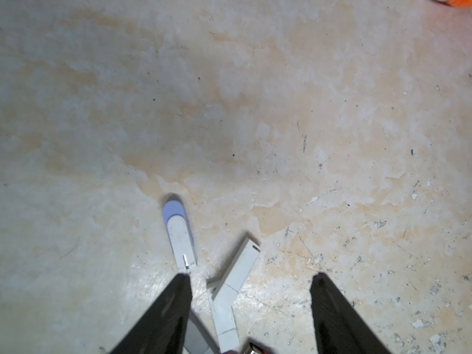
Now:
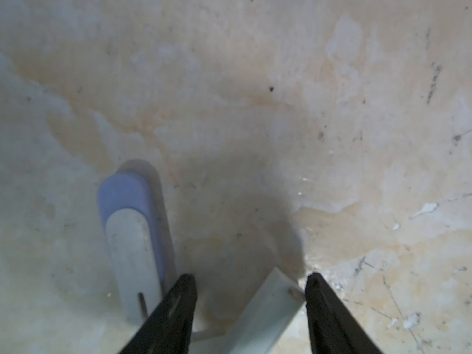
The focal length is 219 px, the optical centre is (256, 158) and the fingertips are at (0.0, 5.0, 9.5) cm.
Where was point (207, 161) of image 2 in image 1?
[208, 190]
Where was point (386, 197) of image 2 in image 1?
[293, 196]
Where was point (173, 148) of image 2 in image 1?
[192, 186]
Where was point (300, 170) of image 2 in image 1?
[251, 189]
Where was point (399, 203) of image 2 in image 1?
[300, 198]
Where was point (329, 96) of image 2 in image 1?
[259, 155]
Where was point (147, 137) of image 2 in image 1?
[180, 183]
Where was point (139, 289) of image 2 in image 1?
[183, 253]
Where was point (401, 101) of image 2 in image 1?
[291, 152]
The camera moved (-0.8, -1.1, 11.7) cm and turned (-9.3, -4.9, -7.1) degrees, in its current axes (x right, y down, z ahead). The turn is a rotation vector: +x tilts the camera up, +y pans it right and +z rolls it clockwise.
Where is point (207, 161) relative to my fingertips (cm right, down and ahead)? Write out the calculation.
Match in image 1: (208, 190)
Lens distortion: small
Without the rotation = (208, 190) rotated by (9.3, 4.9, 7.1) degrees = (226, 149)
Parallax in x = 226 - 207 = 19 px
Pixels from centre = 226 - 256 = -30 px
Depth = (focal length * move right - pixels from centre * move ahead) / parallax = (219 * (-0.8) - (-30) * 11.7) / 19 = (-175.2 - (-351)) / 19 = 175.8 / 19 = 9.3 cm
Right of the camera = (x - centre x) * depth / focal length = (207 - 256) * 9.3 / 219 = -2.1 cm
Down from the camera = (y - centre y) * depth / focal length = (161 - 158) * 9.3 / 219 = 0.1 cm
From the fingertips = (right, down, depth) - fingertips = (-2.1, 0.1, 9.3) - (0.0, 5.0, 9.5) = (-2.1, -4.9, -0.2) cm
Would the fingertips close on that exact spot? no
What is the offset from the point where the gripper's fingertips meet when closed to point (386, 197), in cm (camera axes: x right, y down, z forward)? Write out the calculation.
Match in image 1: (293, 196)
Lens distortion: small
Without the rotation = (293, 196) rotated by (9.3, 4.9, 7.1) degrees = (309, 166)
Parallax in x = 309 - 386 = -77 px
Pixels from centre = 309 - 256 = 53 px
Depth = (focal length * move right - pixels from centre * move ahead) / parallax = (219 * (-0.8) - 53 * 11.7) / (-77) = (-175.2 - 620.1) / (-77) = -795.3 / (-77) = 10.3 cm
Right of the camera = (x - centre x) * depth / focal length = (386 - 256) * 10.3 / 219 = 6.1 cm
Down from the camera = (y - centre y) * depth / focal length = (197 - 158) * 10.3 / 219 = 1.8 cm
From the fingertips = (right, down, depth) - fingertips = (6.1, 1.8, 10.3) - (0.0, 5.0, 9.5) = (6.1, -3.2, 0.8) cm
Would the fingertips close on that exact spot? no
